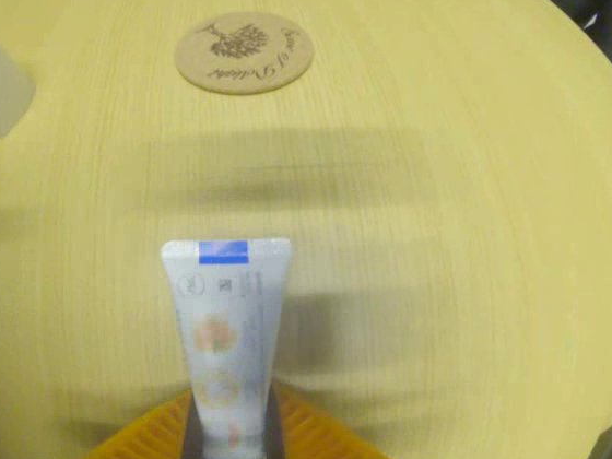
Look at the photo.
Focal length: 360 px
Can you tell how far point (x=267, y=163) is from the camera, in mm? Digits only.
190
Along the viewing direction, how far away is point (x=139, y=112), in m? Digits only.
0.191
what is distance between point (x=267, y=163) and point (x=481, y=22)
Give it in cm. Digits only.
28.3
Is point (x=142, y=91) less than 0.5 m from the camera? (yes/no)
Yes
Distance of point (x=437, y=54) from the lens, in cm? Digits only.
23.3
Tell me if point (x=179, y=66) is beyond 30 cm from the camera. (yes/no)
No
